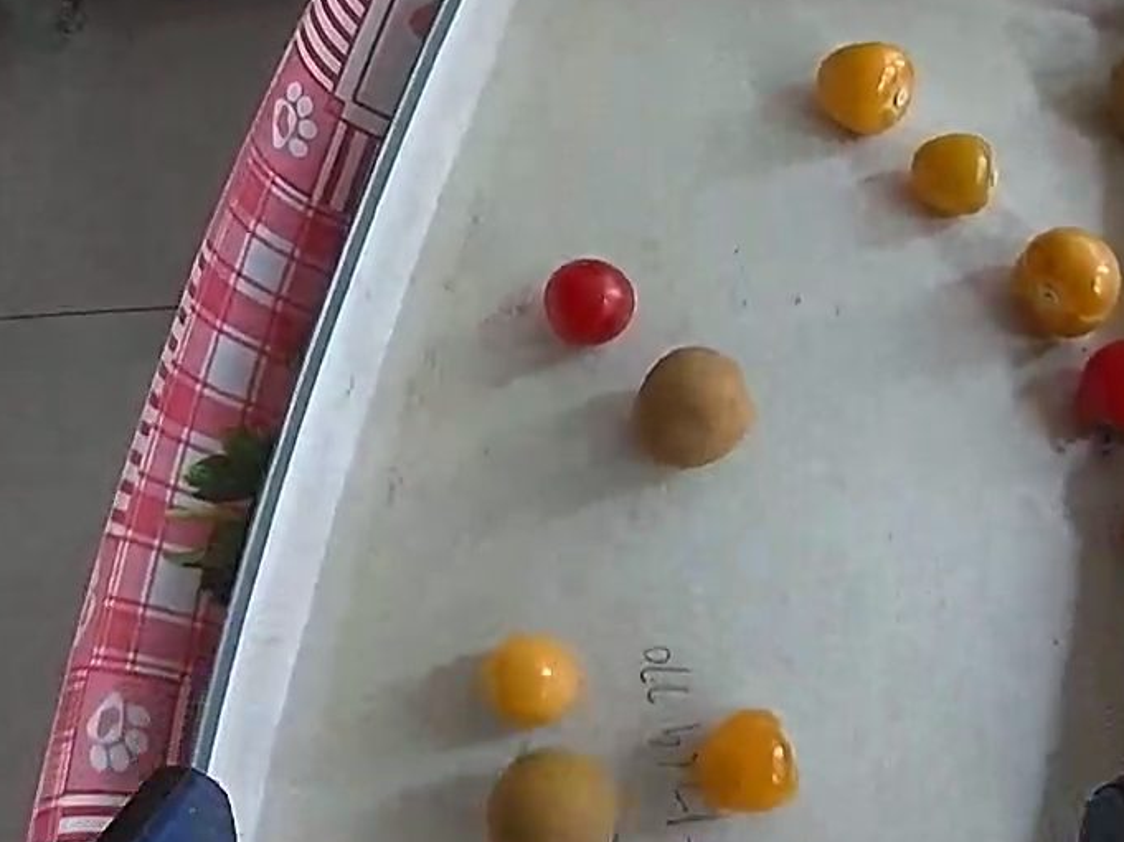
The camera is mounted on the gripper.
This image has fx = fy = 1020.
Tell me if the red cherry tomato at (590, 304) is up or down from the white tray at (910, 573) in this photo.
Up.

The small brown fruit at (690, 416) needs to end up where the white tray at (910, 573) is; how far left/right, up/down and forward/back should it go by the camera's axes?
Right 1.9 inches, down 1.3 inches, forward 0.2 inches.

Is the small brown fruit at (690, 416) narrow enough to grasp if the fingers open to 0.56 inches? Answer yes or no.
No.

Does the yellow fruit at (1067, 281) need to move down or up in the image so that it reaches the white tray at (910, 573)?
Down.

Keeping the red cherry tomato at (590, 304) where it is, which way must the yellow fruit at (1067, 281) be moved to reach it, right or left?
Left.

